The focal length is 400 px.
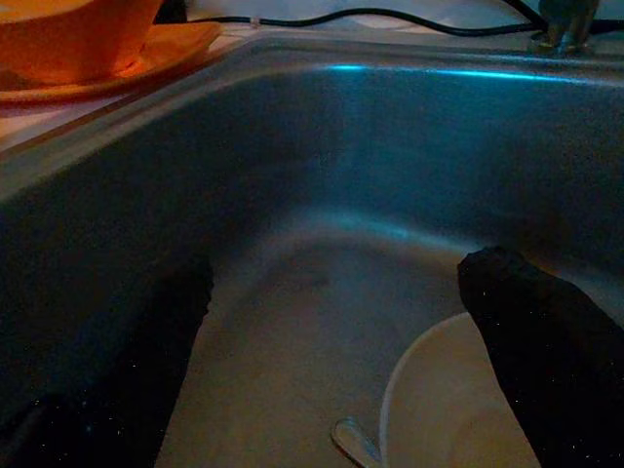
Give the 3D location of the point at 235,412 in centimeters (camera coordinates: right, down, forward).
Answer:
(-5.4, 13.1, 27.6)

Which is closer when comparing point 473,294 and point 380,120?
point 473,294

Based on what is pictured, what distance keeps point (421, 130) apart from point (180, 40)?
22.9 centimetres

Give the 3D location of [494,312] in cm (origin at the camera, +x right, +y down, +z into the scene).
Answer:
(4.1, 1.9, 8.7)

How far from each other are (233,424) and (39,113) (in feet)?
0.856

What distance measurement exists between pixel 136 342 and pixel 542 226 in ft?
1.070

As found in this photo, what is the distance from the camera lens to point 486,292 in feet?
0.298

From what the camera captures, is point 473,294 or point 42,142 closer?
point 473,294

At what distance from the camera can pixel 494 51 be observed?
0.965 ft

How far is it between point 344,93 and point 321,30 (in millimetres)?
109

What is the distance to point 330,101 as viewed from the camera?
333 mm

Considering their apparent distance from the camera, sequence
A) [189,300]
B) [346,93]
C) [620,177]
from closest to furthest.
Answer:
[189,300]
[620,177]
[346,93]

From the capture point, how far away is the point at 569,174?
0.283m

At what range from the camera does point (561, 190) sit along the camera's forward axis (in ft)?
0.956

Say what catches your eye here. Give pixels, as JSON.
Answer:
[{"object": "white plate", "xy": [458, 410]}]

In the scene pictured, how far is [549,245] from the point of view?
0.318 metres

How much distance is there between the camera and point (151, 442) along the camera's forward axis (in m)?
0.068

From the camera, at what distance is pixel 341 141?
0.346 meters
